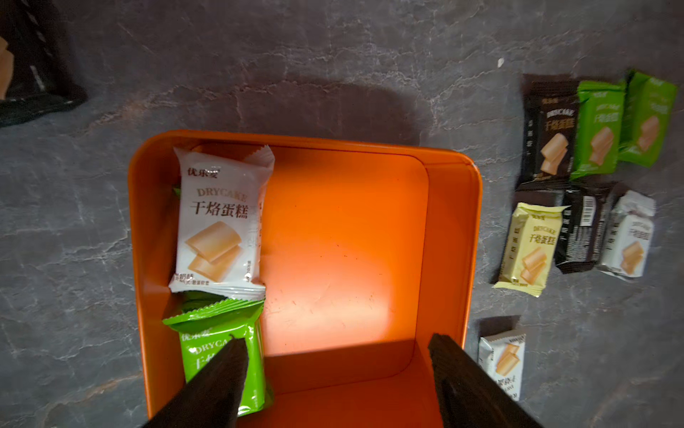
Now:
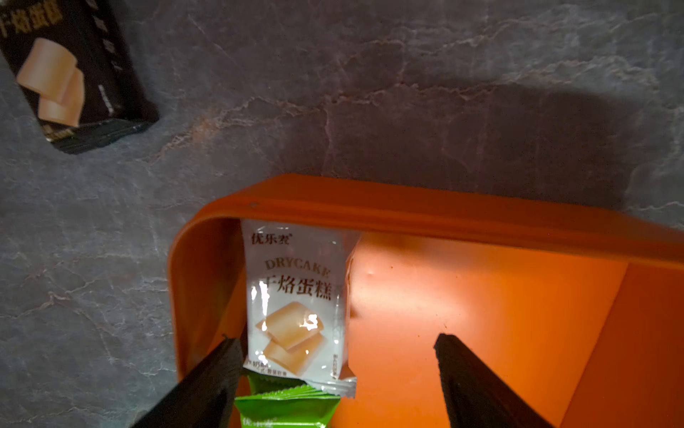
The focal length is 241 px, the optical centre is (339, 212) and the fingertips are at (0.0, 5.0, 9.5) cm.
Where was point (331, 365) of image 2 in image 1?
[245, 270]
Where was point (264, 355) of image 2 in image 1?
[190, 269]
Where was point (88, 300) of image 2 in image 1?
out of view
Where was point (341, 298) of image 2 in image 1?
[255, 216]
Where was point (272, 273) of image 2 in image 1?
[202, 199]
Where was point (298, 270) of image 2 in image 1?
[223, 198]
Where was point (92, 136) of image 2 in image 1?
[15, 110]
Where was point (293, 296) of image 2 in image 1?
[218, 217]
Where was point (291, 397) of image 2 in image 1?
[219, 312]
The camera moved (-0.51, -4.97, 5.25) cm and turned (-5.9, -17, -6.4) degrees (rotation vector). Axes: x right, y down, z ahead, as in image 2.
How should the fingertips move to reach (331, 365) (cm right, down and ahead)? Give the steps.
In image 1: (245, 270)
Lens distortion: small
Without the rotation = (245, 270) rotated by (5.9, 17, 6.4) degrees = (318, 235)
Shift in y = 235 - 365 = -130 px
Pixels from centre = 235 - 212 = 23 px
Depth = (focal length * move down - pixels from centre * move ahead) / shift = (241 * (-4.97) - 23 * 5.25) / (-130) = (-1197.77 - 120.75) / (-130) = -1318.52 / (-130) = 10.1 cm
Right of the camera ≈ -0.4 cm
Down from the camera ≈ 6.0 cm
Offset = (right, down, depth) - fingertips = (-0.4, 6.0, 10.1) - (0.0, 5.0, 9.5) = (-0.4, 1.0, 0.6) cm
Would the fingertips close on that exact spot? maybe
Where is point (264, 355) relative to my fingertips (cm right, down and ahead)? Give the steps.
In image 1: (190, 269)
Lens distortion: small
Without the rotation = (190, 269) rotated by (5.9, 17, 6.4) degrees = (274, 227)
Shift in y = 227 - 355 = -128 px
Pixels from centre = 227 - 212 = 15 px
Depth = (focal length * move down - pixels from centre * move ahead) / shift = (241 * (-4.97) - 15 * 5.25) / (-128) = (-1197.77 - 78.75) / (-128) = -1276.52 / (-128) = 10.0 cm
Right of the camera ≈ -3.1 cm
Down from the camera ≈ 5.6 cm
Offset = (right, down, depth) - fingertips = (-3.1, 5.6, 10.0) - (0.0, 5.0, 9.5) = (-3.1, 0.6, 0.5) cm
Would the fingertips close on that exact spot? maybe
